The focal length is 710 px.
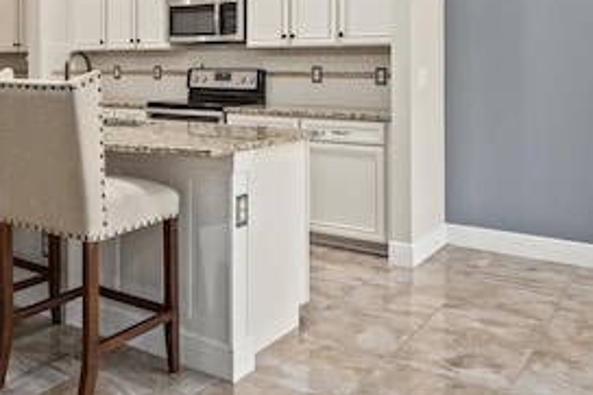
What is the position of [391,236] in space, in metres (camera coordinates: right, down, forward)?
(0.52, 0.21, 4.39)

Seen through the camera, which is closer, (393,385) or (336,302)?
(393,385)

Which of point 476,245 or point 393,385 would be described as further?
point 476,245

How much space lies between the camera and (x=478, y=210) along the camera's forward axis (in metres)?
4.77

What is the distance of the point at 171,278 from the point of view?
2562 millimetres

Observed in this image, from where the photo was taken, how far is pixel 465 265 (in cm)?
441

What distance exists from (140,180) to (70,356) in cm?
75

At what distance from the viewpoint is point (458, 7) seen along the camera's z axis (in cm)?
463

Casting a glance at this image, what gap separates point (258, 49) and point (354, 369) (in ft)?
9.77

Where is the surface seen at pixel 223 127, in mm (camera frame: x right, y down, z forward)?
(-331, -314, 3169)

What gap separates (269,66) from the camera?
527 centimetres

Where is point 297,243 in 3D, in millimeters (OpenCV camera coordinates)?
(-11, 188, 3118)

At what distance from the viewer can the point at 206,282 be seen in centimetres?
266

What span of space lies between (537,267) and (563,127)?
32.0 inches

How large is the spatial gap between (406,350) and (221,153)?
1211 millimetres

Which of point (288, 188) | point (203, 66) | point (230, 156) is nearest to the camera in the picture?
point (230, 156)

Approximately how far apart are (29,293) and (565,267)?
9.80 feet

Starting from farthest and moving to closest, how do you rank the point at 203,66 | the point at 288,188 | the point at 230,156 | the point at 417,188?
the point at 203,66 → the point at 417,188 → the point at 288,188 → the point at 230,156

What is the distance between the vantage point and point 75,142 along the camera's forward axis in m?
2.09

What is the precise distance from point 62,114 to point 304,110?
2667 mm

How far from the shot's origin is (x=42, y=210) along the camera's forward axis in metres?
2.23

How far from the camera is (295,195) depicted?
3.05m

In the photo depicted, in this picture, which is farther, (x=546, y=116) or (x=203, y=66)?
(x=203, y=66)
